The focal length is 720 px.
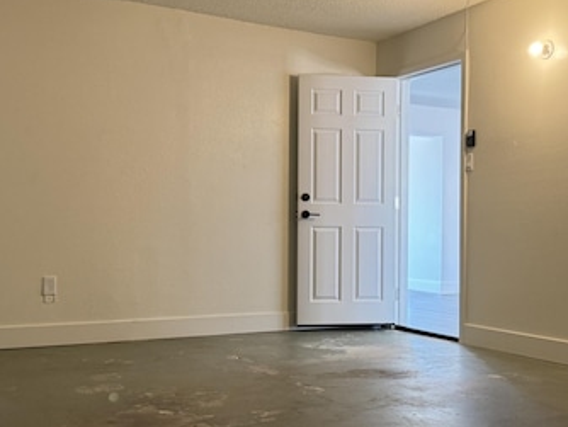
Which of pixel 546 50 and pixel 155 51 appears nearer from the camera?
pixel 546 50

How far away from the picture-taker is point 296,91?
6.01 m

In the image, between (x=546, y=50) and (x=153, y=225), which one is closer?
(x=546, y=50)

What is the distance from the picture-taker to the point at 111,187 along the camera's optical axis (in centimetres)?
529

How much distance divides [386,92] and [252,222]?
1554mm

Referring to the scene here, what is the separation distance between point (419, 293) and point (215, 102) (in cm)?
478

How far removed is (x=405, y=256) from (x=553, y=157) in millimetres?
1909

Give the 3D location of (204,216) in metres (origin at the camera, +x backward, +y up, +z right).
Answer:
(-5.64, -0.03, -0.61)

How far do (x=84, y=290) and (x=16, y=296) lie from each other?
17.7 inches

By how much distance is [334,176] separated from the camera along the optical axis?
588 centimetres

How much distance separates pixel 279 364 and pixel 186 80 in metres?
2.43

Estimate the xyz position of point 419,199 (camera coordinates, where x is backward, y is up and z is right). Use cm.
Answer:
(-1021, 19, 195)

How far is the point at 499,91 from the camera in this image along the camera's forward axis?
4.94m

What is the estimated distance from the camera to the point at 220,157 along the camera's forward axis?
571 centimetres

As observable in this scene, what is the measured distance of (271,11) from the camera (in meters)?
5.49

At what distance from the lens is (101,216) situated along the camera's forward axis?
5.25 m

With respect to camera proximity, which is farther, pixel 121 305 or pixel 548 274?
pixel 121 305

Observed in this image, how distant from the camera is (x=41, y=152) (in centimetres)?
507

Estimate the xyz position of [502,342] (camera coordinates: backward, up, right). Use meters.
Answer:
(-4.83, -0.89, 1.50)

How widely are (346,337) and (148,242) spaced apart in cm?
166

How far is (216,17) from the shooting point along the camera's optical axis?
5689mm
